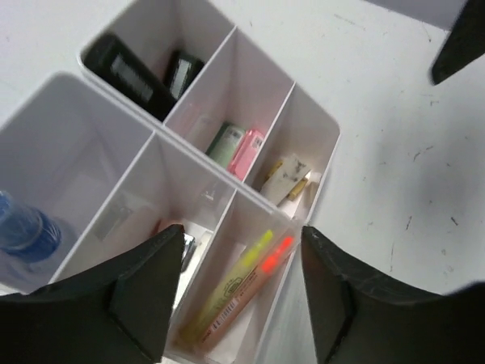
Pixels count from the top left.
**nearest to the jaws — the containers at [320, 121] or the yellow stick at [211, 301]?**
the yellow stick

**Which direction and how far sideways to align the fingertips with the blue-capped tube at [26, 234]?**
left 9.1 centimetres

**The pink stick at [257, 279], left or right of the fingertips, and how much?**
right 0.8 centimetres

